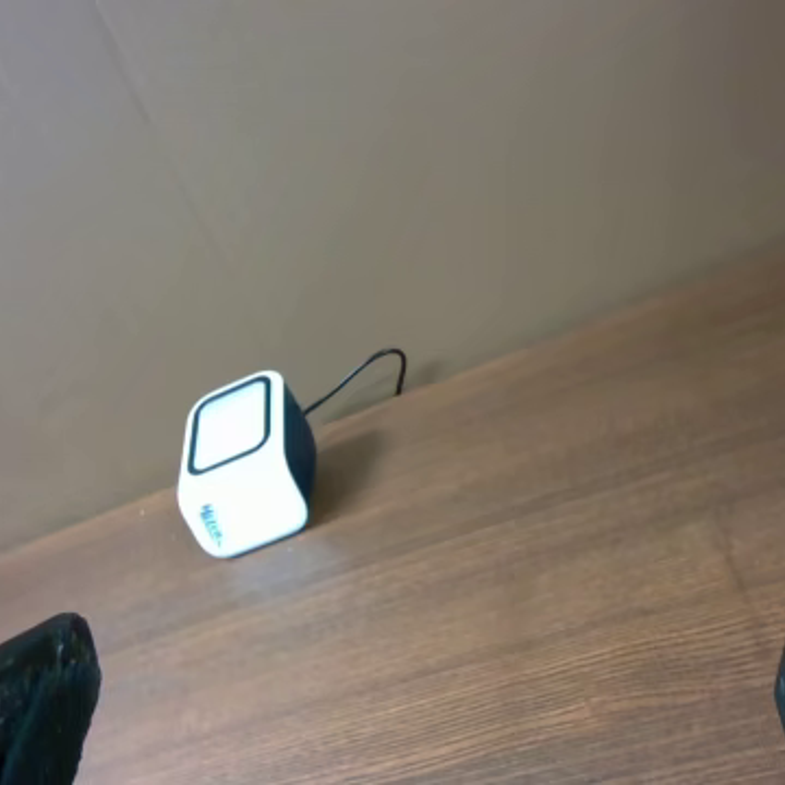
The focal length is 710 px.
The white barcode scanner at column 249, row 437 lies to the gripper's left.
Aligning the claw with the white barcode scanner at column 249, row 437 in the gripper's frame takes 14.2cm to the left and 17.7cm down.
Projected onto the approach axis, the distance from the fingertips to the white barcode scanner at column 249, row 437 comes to 38.8cm.
